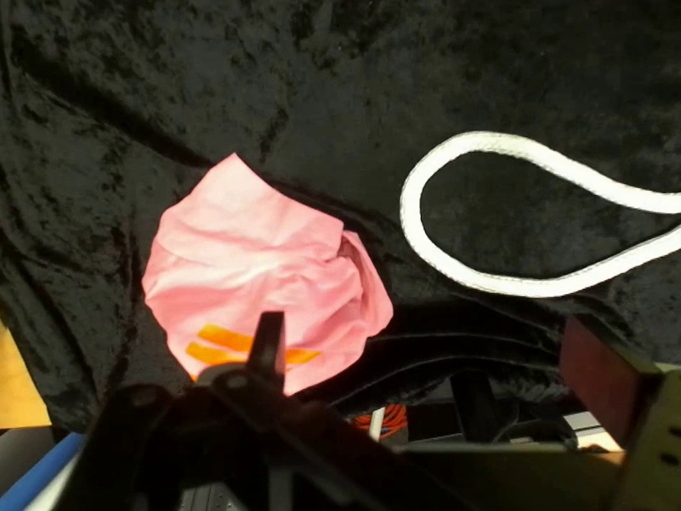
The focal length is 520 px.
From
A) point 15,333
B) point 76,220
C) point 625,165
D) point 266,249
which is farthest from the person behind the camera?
point 15,333

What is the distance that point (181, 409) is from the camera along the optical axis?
0.365 ft

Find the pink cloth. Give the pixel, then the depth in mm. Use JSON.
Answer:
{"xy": [255, 262], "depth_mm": 342}

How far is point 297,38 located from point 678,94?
0.830ft

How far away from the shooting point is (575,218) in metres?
0.380

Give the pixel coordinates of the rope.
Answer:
[524, 287]

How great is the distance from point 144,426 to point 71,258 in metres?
0.364

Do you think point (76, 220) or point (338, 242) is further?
point (76, 220)

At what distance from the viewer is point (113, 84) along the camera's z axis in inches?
14.36

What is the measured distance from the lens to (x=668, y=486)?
0.255ft

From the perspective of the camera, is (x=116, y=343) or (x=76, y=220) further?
(x=116, y=343)

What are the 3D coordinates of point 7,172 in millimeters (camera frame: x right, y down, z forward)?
(-252, -63, 389)

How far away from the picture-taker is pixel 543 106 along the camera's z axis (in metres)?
0.354

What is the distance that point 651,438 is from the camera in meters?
0.090

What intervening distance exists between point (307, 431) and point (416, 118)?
11.99 inches

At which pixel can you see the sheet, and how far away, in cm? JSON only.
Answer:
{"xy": [297, 93], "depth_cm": 36.0}

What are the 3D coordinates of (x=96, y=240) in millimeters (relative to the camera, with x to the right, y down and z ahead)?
(-193, -12, 406)

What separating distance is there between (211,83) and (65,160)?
12.8cm

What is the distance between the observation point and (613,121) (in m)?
0.355

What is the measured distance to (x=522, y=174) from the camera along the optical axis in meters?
0.371
